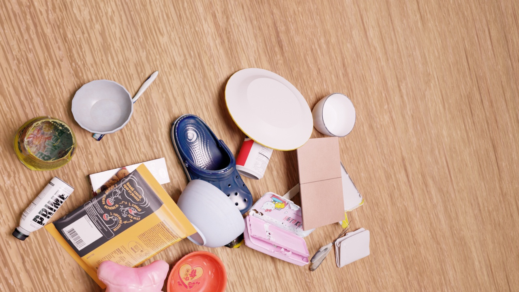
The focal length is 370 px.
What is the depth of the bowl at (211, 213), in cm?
73.2
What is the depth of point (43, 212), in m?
0.629
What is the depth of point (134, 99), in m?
0.735
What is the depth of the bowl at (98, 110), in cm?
70.1
